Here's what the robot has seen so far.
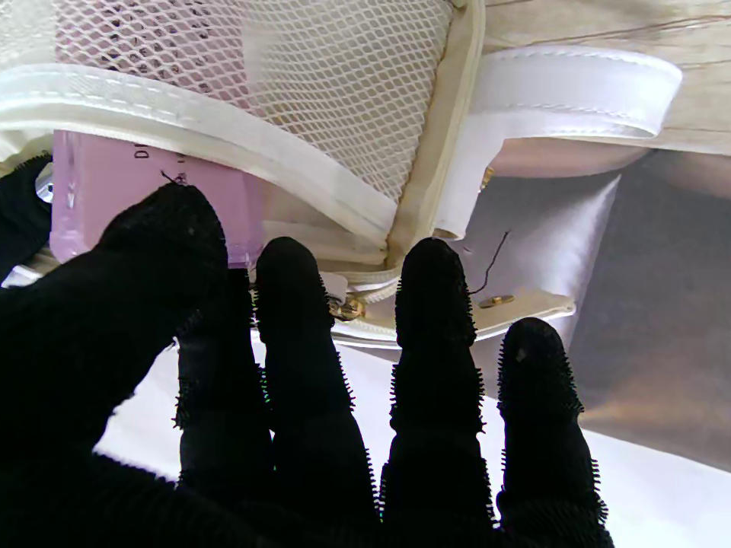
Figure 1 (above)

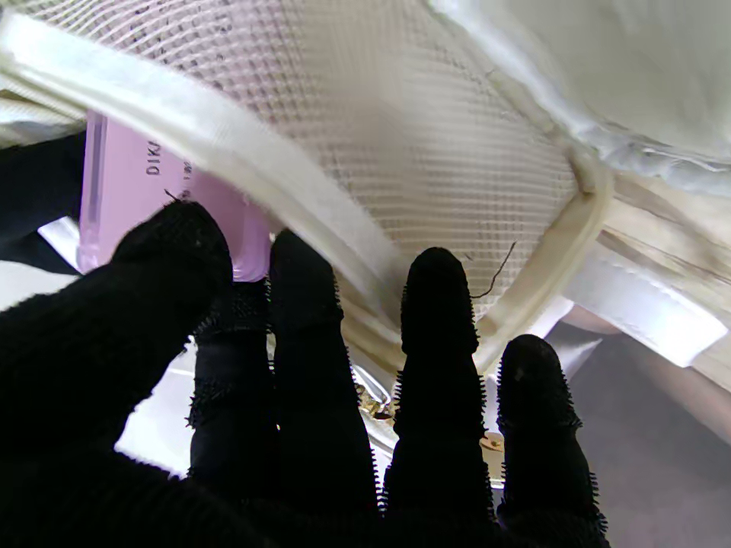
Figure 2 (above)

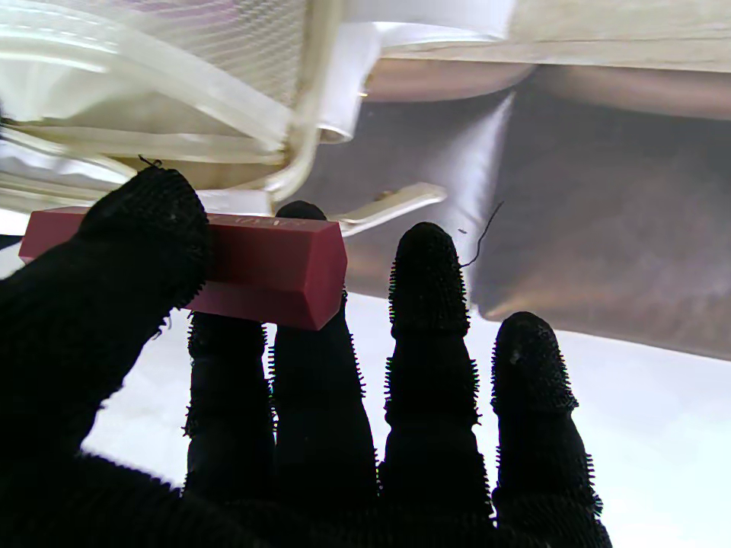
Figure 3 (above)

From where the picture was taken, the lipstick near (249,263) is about 0.102 metres away.
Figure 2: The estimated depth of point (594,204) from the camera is 0.163 metres.
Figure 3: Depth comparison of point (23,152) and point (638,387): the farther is point (638,387).
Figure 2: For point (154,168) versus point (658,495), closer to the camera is point (154,168).
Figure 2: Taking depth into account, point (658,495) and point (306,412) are 0.360 metres apart.
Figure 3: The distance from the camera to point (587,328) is 0.361 metres.
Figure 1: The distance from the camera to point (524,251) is 0.361 metres.
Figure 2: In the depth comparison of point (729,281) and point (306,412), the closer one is point (306,412).
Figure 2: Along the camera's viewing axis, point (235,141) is 0.107 metres out.
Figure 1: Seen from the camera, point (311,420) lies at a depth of 0.102 metres.
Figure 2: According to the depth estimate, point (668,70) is 0.105 metres from the camera.
